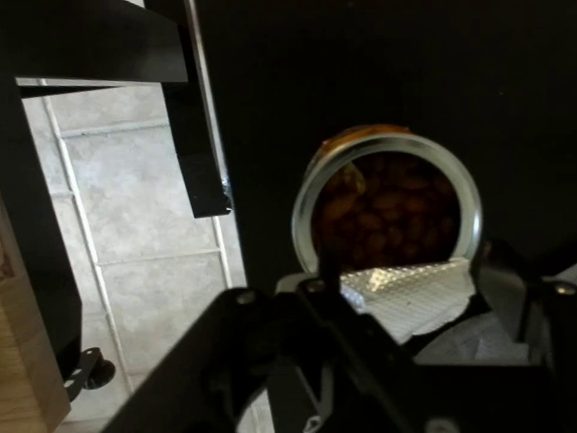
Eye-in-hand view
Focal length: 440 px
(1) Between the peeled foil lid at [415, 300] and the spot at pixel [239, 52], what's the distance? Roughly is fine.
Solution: 0.16 m.
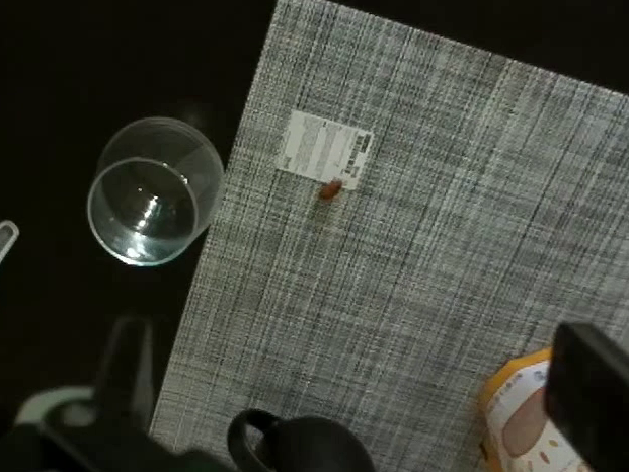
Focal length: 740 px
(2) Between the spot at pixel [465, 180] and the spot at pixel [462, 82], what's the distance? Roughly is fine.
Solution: 0.07 m.
